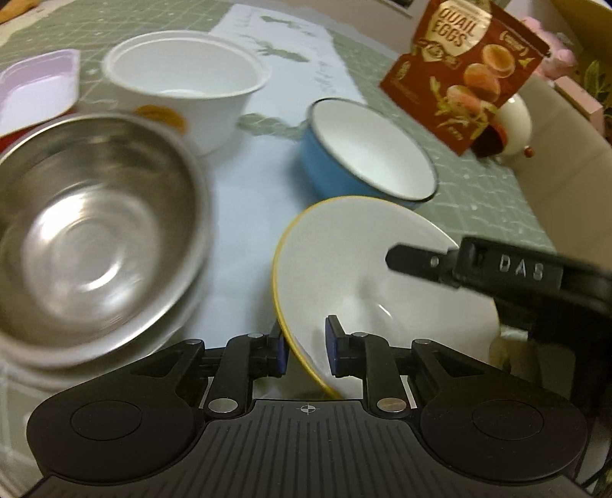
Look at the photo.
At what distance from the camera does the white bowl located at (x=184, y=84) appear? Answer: Maybe 247 mm.
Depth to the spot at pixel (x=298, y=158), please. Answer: It's 286 mm away.
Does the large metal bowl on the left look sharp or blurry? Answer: Blurry
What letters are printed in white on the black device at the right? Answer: DAS
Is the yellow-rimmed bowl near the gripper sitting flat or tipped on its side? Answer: Tipped on its side
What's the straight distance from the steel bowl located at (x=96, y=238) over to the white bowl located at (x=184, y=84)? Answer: It's about 191 mm.
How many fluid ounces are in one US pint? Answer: 16 fluid ounces
